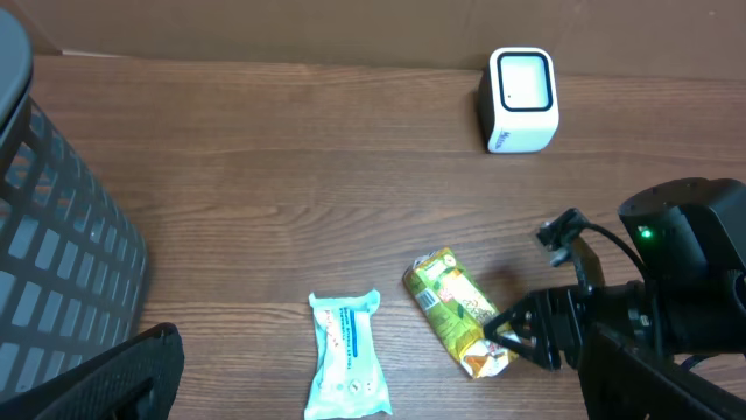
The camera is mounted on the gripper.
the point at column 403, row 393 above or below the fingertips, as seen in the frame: Below
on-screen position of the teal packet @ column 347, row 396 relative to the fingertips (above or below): Below
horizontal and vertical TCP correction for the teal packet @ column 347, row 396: Left 3 centimetres, then down 25 centimetres
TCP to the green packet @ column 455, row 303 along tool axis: 24 centimetres
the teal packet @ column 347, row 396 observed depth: 37 centimetres
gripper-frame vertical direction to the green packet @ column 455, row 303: Down
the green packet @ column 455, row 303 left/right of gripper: Right
